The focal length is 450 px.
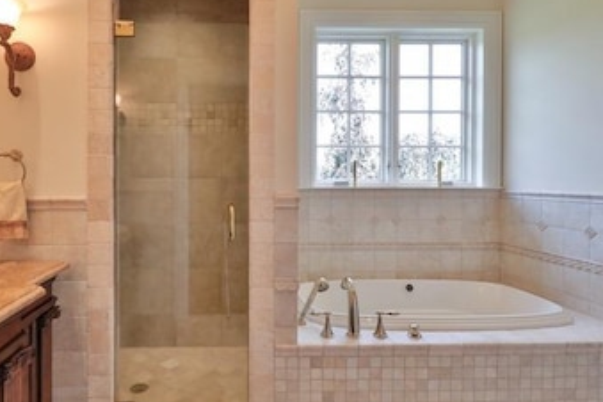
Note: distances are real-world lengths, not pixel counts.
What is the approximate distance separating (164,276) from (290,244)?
773 millimetres

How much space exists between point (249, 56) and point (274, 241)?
0.85m

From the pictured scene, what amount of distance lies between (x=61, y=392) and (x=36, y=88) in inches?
54.2

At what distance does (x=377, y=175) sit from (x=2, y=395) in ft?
8.87

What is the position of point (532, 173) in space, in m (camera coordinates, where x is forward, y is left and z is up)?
(3.19, -1.46, 0.19)

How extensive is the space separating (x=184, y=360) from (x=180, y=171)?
97cm

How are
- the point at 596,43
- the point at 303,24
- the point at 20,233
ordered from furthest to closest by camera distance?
1. the point at 303,24
2. the point at 596,43
3. the point at 20,233

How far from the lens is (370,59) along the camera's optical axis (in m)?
3.38

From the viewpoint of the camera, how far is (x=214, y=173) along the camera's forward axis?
2340mm

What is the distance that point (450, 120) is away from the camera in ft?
11.5

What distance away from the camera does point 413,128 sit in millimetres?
3457

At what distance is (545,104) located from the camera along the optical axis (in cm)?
305

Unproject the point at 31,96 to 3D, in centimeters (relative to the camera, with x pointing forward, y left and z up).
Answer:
(184, 122, 47)

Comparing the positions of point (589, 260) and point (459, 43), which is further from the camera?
point (459, 43)

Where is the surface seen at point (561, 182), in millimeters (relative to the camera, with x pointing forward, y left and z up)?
(2944, -1502, 124)

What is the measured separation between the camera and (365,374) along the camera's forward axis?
2.12 metres

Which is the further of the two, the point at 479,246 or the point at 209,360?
the point at 479,246

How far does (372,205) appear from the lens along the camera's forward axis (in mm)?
3309

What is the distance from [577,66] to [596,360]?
1578mm

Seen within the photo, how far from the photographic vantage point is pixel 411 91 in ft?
11.3

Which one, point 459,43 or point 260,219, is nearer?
point 260,219

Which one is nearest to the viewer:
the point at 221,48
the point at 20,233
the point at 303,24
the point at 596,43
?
the point at 20,233

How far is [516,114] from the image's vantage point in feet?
10.9
